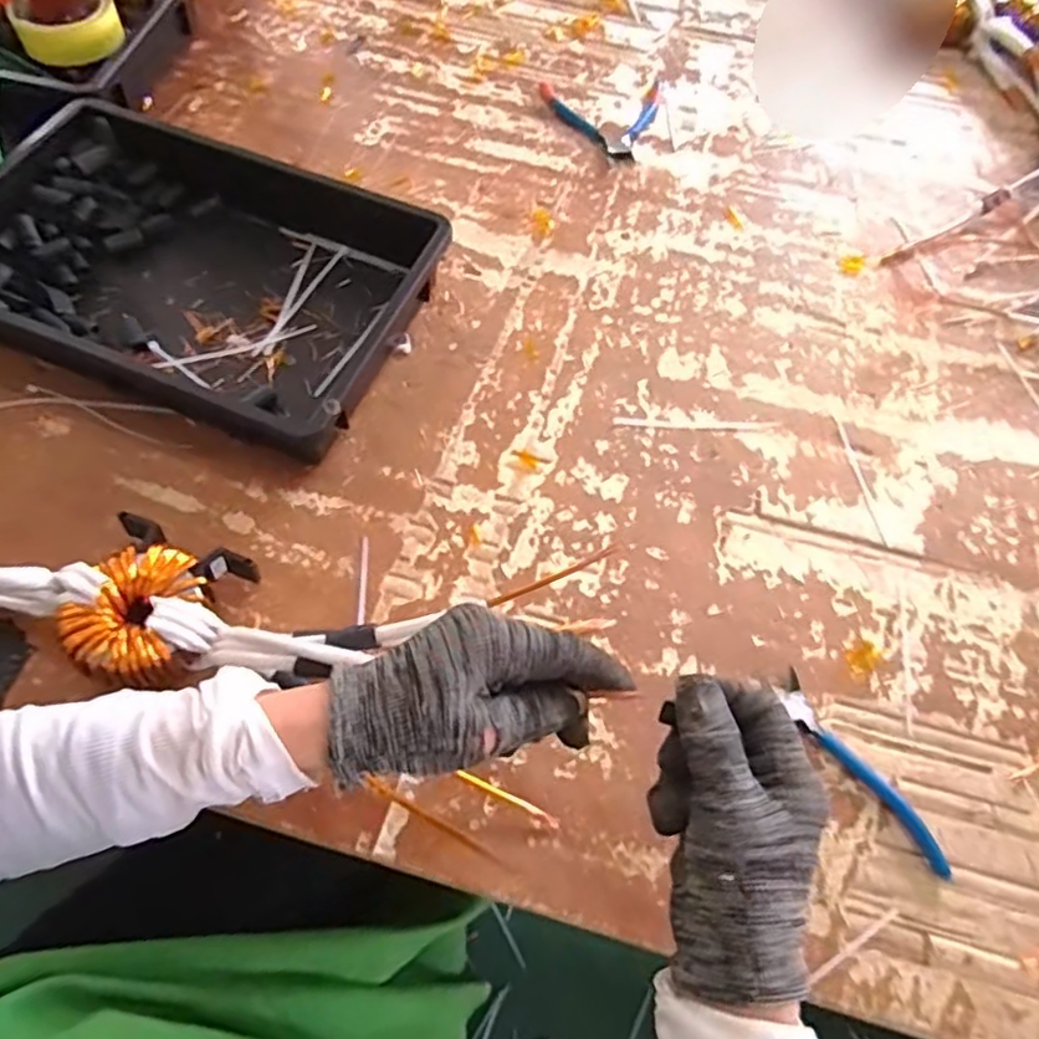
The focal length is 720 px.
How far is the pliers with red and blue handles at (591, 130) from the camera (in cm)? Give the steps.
Edges: (539, 94), (661, 94)
Real size ≈ 12.7 cm
Size in pixels = 661 - 539 = 122 px
Distance = focal length · real size / size in pixels = 720 · 12.7 / 122 = 75.0 cm
